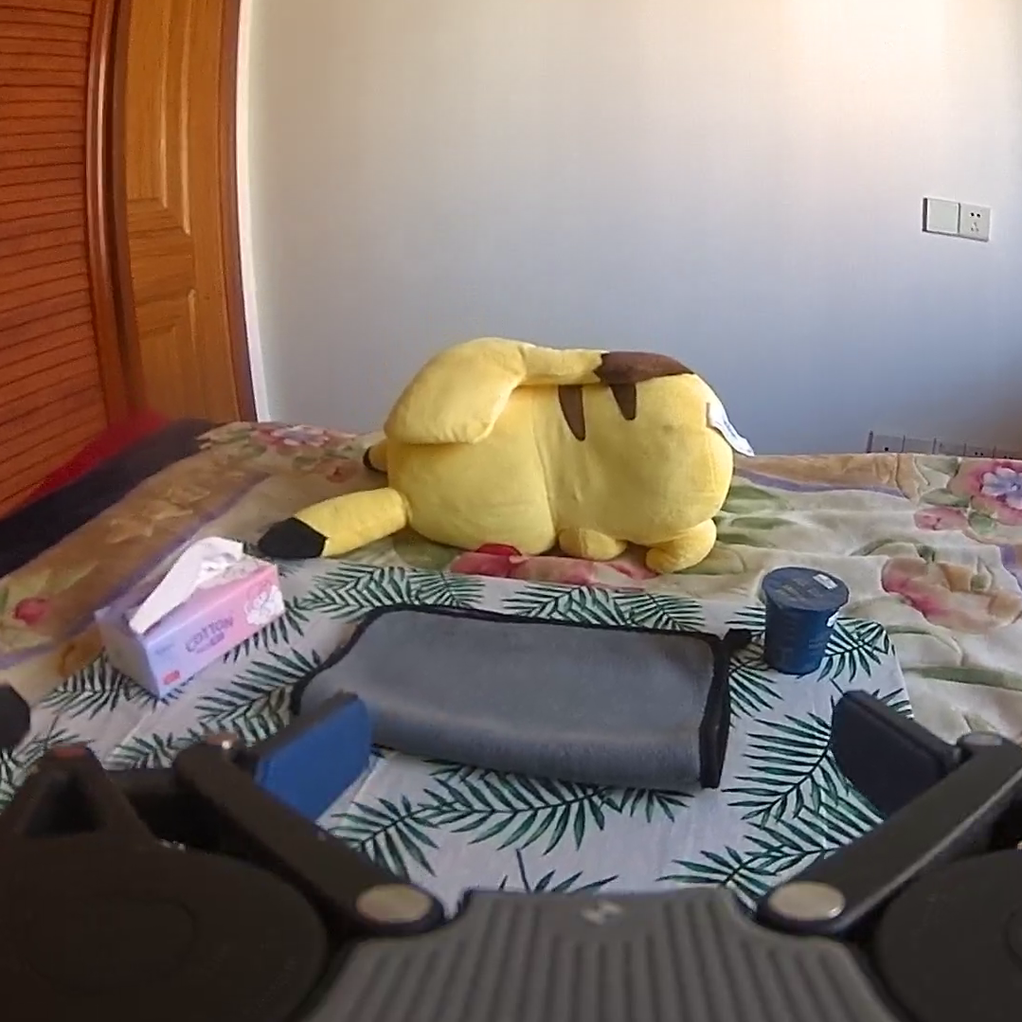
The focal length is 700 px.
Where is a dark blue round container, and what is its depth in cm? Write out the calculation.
Pixel: (802, 601)
Endpoints: (773, 668), (814, 570)
Size in pixels = √((814 - 773)² + (668 - 570)²) = 106 px
Real size ≈ 8.3 cm
Distance = focal length · real size / size in pixels = 700 · 8.3 / 106 = 54.8 cm
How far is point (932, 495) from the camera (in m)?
0.877
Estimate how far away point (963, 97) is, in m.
1.256
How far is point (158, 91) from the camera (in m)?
1.254
